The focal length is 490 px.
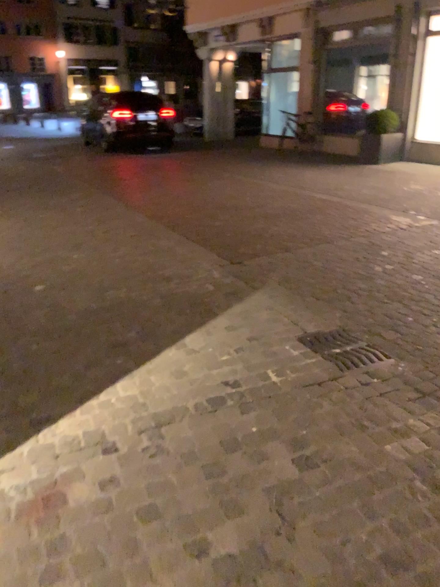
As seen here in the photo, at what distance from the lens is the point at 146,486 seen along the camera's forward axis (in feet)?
5.97

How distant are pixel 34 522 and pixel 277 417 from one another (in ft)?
3.54

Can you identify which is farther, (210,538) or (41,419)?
(41,419)

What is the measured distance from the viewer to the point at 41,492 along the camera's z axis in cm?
179

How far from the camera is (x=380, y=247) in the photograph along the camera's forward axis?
4.61 metres

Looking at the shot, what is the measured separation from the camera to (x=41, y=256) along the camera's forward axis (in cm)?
463

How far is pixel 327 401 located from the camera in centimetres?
236

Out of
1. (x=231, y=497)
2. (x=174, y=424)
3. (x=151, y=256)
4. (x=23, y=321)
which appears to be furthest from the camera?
(x=151, y=256)

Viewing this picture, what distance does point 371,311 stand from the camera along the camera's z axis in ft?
11.0

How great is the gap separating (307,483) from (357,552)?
0.32 m

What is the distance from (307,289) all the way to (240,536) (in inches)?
93.8

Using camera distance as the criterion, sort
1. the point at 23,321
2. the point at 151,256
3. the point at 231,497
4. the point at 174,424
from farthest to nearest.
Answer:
1. the point at 151,256
2. the point at 23,321
3. the point at 174,424
4. the point at 231,497

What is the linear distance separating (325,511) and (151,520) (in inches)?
23.7

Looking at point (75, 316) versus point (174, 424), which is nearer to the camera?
point (174, 424)

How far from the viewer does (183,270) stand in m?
4.24

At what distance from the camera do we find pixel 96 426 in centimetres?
216

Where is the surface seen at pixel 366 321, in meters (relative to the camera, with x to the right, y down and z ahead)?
(0.97, 0.22, 3.22)

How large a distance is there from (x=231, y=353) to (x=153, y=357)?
0.45 meters

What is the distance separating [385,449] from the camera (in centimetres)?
202

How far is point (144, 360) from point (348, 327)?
1.31 meters

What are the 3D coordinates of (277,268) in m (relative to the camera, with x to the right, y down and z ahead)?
(0.50, -0.16, 4.23)

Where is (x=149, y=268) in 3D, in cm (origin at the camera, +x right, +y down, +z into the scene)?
(-61, -16, 430)
